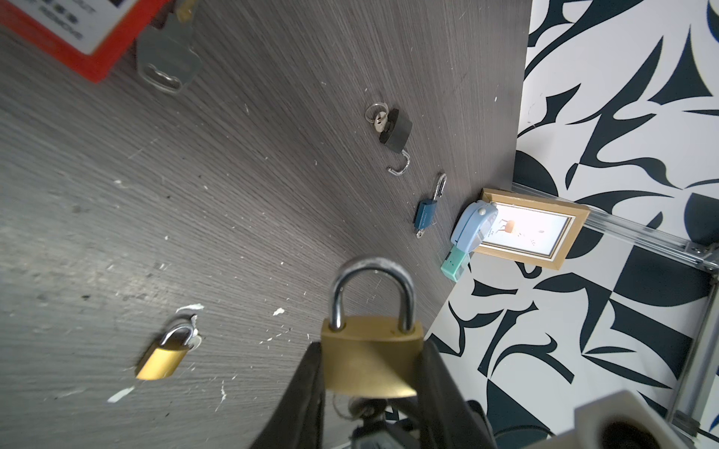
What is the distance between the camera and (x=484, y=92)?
1.210 feet

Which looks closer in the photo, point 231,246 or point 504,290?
point 231,246

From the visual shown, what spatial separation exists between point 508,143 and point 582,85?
0.148 m

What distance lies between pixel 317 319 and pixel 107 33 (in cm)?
25.7

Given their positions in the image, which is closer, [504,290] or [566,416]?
[566,416]

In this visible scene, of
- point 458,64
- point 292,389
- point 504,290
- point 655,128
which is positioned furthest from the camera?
point 504,290

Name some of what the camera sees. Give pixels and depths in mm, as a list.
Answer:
- shackle (337,299): 85 mm
- brass padlock (372,338): 84 mm

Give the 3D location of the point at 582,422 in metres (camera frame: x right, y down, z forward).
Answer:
(0.098, 0.090, 0.115)

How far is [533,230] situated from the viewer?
53.2 centimetres

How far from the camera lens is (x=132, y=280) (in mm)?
140

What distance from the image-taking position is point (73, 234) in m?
0.116

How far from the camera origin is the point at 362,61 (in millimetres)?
195

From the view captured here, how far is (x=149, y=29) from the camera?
0.108m

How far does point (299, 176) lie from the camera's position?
19.3 cm

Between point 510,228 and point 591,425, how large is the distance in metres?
0.485

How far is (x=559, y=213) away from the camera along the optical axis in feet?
1.634

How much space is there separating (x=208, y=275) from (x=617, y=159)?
2.450 ft

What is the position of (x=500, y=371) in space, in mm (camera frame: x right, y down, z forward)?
(317, 355, 605)
